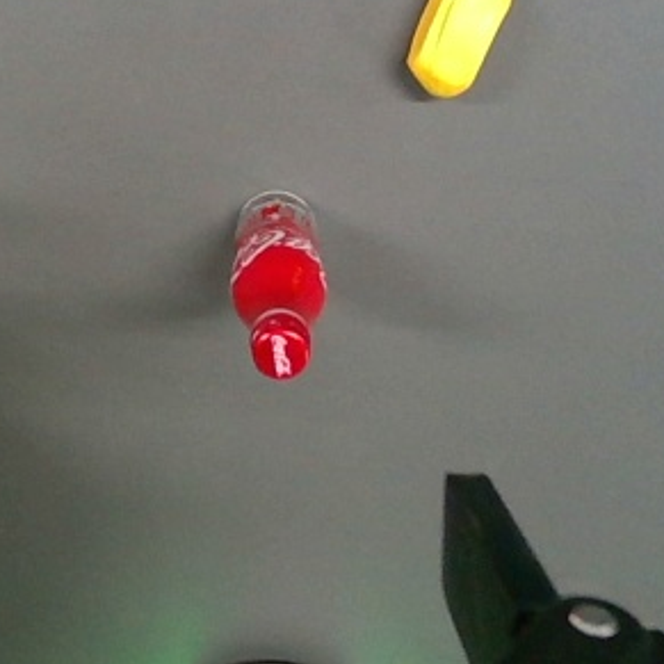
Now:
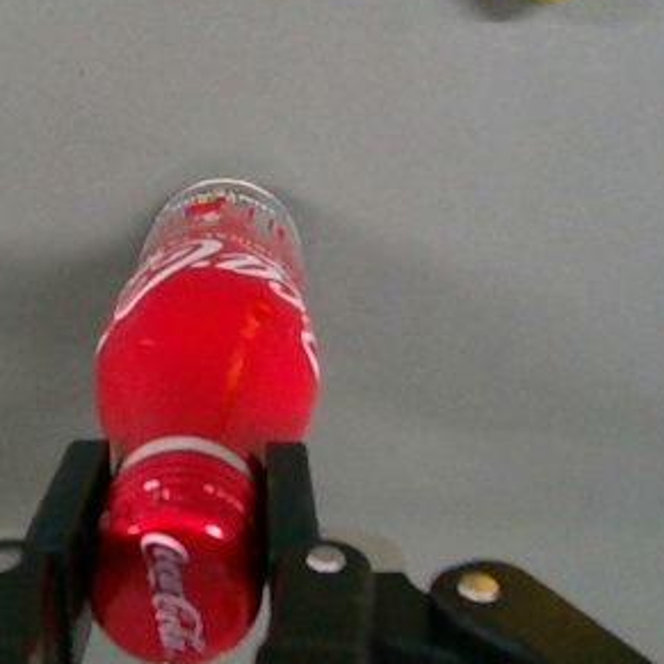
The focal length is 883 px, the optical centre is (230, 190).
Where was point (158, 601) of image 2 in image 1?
[276, 357]
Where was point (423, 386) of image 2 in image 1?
[377, 299]
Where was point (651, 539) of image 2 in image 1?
[504, 385]
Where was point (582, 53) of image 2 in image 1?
[465, 119]
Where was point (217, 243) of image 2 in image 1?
[282, 232]
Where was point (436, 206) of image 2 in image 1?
[385, 200]
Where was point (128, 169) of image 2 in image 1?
[217, 180]
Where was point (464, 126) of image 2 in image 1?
[400, 158]
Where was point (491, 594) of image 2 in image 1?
on the gripper
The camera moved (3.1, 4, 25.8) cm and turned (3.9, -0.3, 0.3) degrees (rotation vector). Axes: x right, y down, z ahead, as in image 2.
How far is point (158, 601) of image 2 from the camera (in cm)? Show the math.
Same point in image 1: (276, 357)
Lens distortion: small
Without the rotation = (276, 357) rotated by (-3.9, 0.3, -0.3) degrees = (282, 420)
Disparity in y = 420 - 601 = -181 px
Pixels from centre = 420 - 190 = 230 px
Depth = (focal length · move down - pixels from centre · move ahead) / disparity = (883 · 4 - 230 · 25.8) / (-181) = (3532 - 5934) / (-181) = -2402 / (-181) = 13.3 cm
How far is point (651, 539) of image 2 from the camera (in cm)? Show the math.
Same point in image 1: (504, 385)
Lens distortion: small
Without the rotation = (504, 385) rotated by (-3.9, 0.3, -0.3) degrees = (515, 448)
Disparity in x = 515 - 651 = -136 px
Pixels from centre = 515 - 230 = 285 px
Depth = (focal length · move right - pixels from centre · move ahead) / disparity = (883 · 3.1 - 285 · 25.8) / (-136) = (2737.3 - 7353) / (-136) = -4615.7 / (-136) = 33.9 cm
